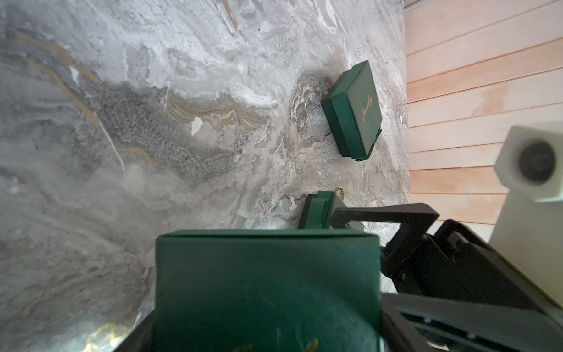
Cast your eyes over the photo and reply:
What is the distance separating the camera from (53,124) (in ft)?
0.299

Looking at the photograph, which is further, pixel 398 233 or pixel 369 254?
pixel 398 233

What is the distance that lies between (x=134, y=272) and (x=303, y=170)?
16.7cm

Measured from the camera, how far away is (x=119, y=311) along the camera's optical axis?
10.7 cm

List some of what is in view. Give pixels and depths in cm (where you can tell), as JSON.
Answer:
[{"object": "dark green box", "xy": [267, 287], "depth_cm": 6.9}, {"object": "ring", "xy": [339, 192]}]

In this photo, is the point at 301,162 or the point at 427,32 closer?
the point at 301,162

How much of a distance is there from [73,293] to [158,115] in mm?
94

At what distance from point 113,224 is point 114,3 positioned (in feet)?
0.357

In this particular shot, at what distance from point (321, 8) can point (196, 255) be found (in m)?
0.302

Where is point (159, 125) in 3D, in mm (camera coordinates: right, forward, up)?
(-73, 124, 28)

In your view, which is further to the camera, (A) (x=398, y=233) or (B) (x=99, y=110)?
(A) (x=398, y=233)

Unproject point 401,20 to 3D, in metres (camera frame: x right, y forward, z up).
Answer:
(0.303, 0.555, 0.367)

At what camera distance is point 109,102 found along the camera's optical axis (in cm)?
10.6

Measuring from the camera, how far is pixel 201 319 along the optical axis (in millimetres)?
66

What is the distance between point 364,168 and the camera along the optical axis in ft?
1.177

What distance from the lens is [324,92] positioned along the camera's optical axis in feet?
0.877

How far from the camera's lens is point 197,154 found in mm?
141

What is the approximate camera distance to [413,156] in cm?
64.1
